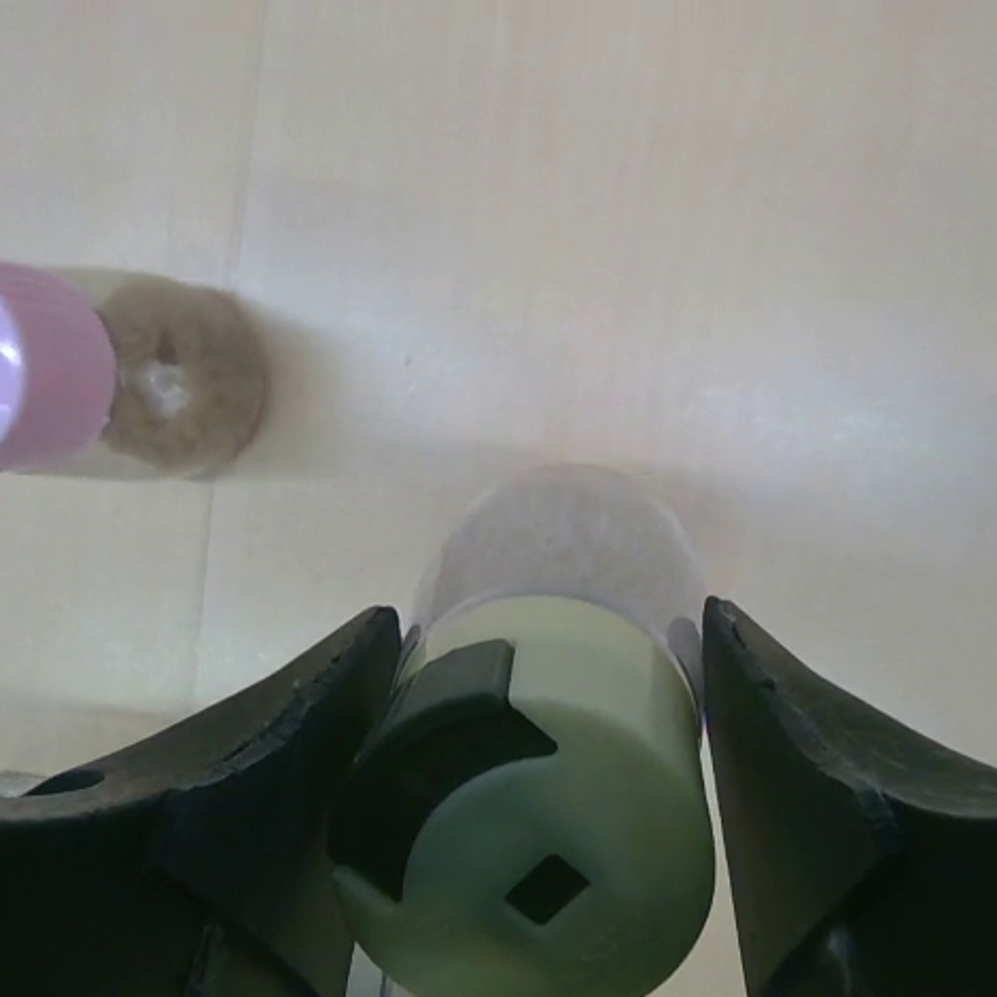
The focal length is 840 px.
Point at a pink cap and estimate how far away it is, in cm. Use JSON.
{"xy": [18, 380], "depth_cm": 15.3}
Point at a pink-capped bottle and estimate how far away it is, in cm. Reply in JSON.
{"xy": [83, 372], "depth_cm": 16.7}
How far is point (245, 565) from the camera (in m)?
0.268
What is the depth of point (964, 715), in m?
0.274
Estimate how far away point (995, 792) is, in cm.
6.6
